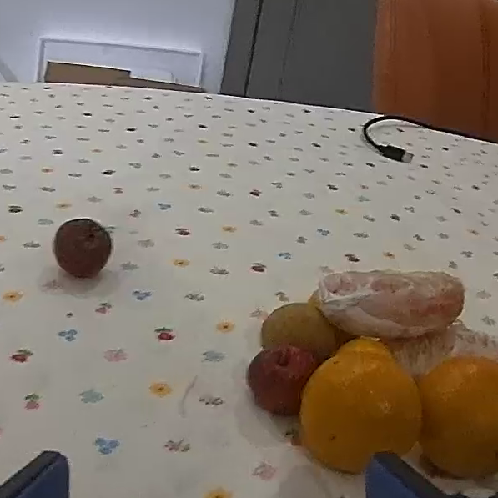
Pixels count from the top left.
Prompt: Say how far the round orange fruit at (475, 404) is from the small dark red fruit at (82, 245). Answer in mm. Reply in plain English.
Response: The segment joining the round orange fruit at (475, 404) and the small dark red fruit at (82, 245) has a length of 169 mm.

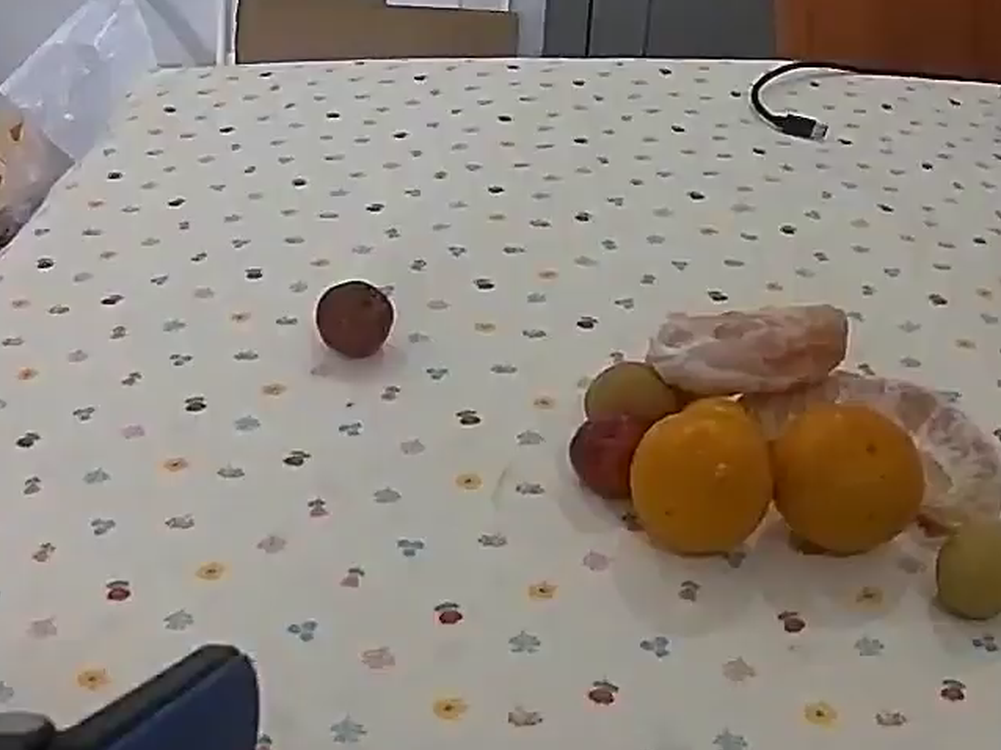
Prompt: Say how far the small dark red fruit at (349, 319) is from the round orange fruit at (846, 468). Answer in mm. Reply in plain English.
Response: The segment joining the small dark red fruit at (349, 319) and the round orange fruit at (846, 468) has a length of 174 mm.

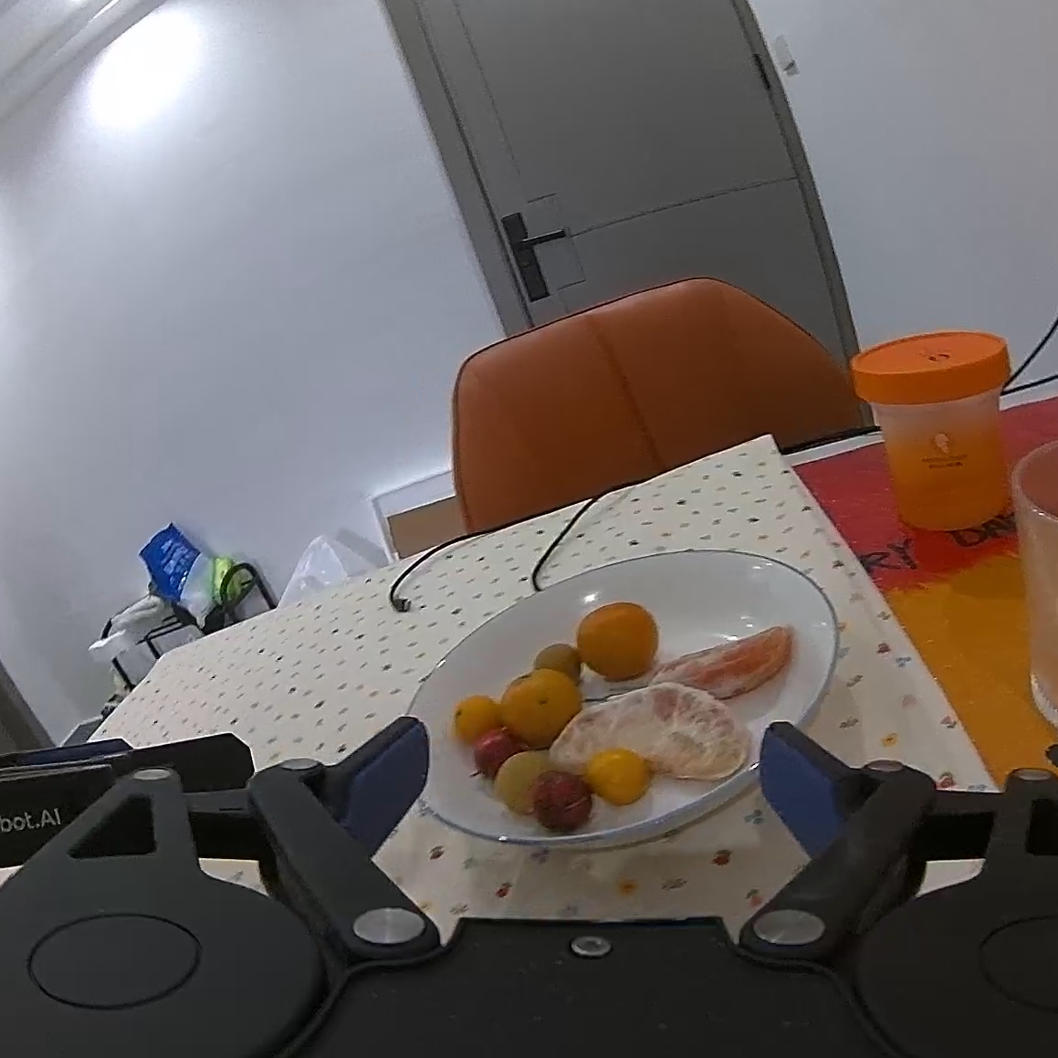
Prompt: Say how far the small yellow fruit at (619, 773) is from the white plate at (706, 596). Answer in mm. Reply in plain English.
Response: The segment joining the small yellow fruit at (619, 773) and the white plate at (706, 596) has a length of 129 mm.

